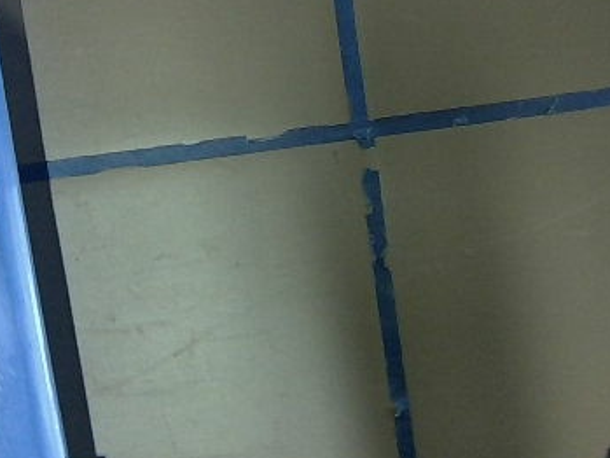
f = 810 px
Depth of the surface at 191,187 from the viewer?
43.7 cm
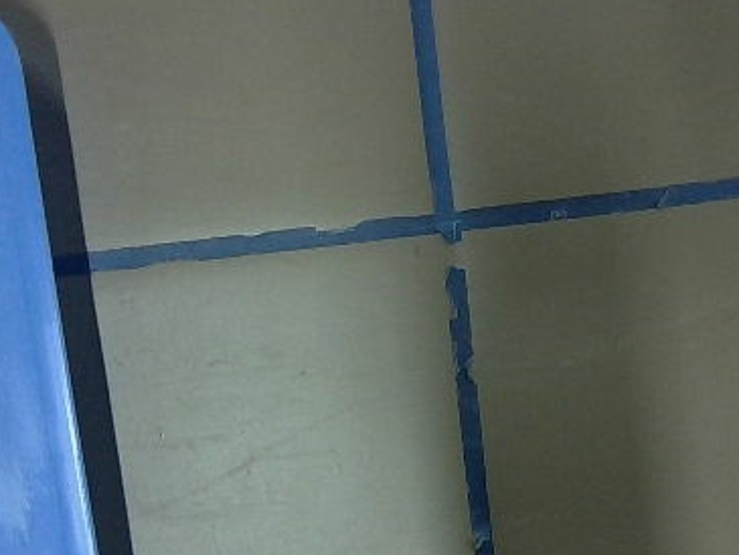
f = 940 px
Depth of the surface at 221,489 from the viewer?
45.9 cm
